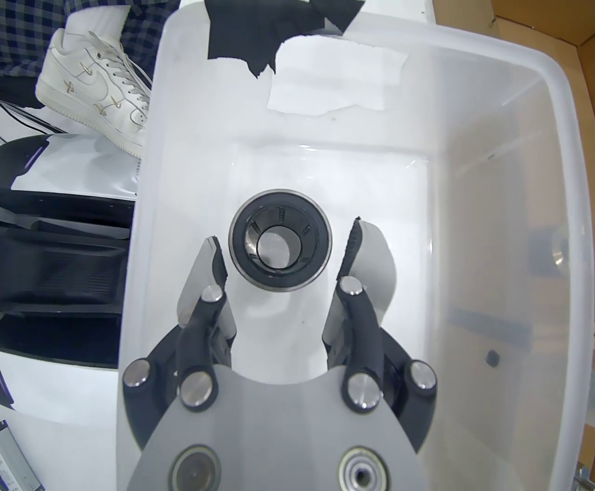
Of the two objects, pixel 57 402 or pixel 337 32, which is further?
pixel 57 402

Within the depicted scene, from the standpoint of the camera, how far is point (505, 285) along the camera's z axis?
0.391 ft

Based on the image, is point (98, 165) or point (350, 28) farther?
point (98, 165)

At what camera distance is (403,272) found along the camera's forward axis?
0.179 meters

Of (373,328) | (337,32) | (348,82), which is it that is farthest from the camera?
(348,82)

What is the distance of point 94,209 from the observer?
0.439 metres

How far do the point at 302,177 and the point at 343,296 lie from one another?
0.124m

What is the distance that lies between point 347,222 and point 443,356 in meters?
0.126

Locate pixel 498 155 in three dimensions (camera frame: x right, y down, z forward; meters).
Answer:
(0.131, -0.052, 0.128)

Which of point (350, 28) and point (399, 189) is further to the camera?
point (399, 189)

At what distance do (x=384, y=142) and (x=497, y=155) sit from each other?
0.250ft

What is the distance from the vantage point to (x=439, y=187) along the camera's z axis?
0.181 metres

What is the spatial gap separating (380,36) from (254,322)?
0.188m

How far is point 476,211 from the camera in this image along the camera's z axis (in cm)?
14.4

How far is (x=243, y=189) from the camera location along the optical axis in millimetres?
182

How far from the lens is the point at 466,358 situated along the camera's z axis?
5.53 inches

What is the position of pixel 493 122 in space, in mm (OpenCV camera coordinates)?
(130, -73, 128)

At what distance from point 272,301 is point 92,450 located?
0.514m

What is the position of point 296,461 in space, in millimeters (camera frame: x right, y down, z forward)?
(2, 48, 45)

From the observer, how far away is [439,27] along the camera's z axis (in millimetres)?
90

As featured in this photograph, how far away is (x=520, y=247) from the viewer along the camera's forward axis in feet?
0.369

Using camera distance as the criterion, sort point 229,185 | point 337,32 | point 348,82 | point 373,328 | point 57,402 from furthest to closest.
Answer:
point 57,402 > point 229,185 > point 348,82 > point 337,32 > point 373,328

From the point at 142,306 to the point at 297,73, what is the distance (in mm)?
135
